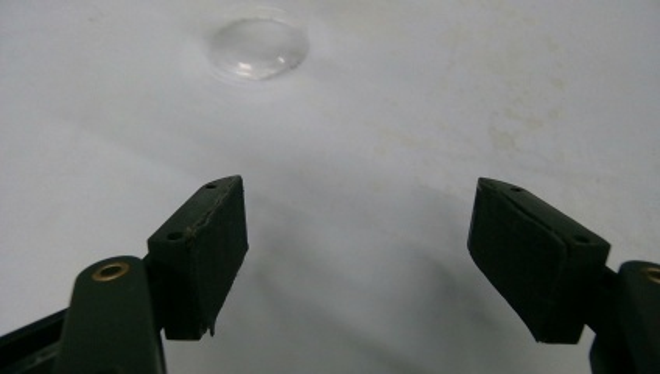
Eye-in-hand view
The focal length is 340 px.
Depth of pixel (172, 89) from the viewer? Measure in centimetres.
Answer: about 15.0 cm
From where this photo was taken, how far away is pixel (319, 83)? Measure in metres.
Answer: about 0.154 m
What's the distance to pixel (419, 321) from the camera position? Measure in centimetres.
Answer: about 10.4 cm
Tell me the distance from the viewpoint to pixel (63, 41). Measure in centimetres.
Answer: about 16.4 cm
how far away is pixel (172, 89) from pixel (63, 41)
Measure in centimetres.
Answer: about 6.7 cm
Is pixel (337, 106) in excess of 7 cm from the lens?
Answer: yes
